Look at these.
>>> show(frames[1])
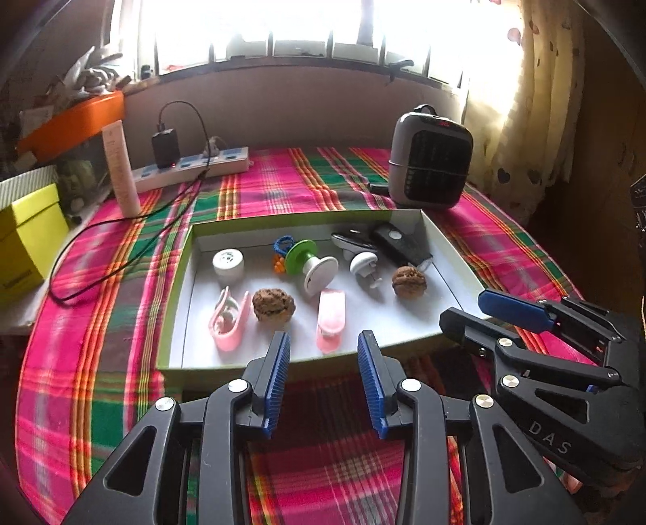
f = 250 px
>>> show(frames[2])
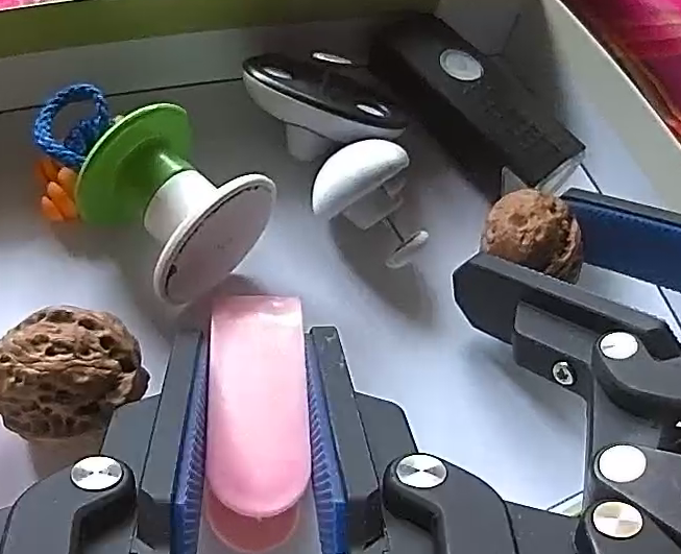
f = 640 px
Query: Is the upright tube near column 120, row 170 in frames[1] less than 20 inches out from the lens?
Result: Yes.
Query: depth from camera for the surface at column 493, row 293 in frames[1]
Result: 5.4 inches.
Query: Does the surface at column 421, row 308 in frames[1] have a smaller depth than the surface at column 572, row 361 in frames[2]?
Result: No.
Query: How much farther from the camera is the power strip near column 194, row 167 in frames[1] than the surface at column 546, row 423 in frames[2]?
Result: 7.9 inches.
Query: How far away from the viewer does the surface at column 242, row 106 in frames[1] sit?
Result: 17.7 inches.
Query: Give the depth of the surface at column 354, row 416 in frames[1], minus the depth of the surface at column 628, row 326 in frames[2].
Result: 1.0 inches.
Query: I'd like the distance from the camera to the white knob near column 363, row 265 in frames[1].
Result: 8.0 inches.
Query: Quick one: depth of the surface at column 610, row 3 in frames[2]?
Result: 10.5 inches.
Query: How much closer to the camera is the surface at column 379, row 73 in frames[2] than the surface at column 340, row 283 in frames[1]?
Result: 1.2 inches.
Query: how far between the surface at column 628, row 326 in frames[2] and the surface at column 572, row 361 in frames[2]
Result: 0.5 inches.
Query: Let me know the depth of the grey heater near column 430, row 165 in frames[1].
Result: 10.8 inches.
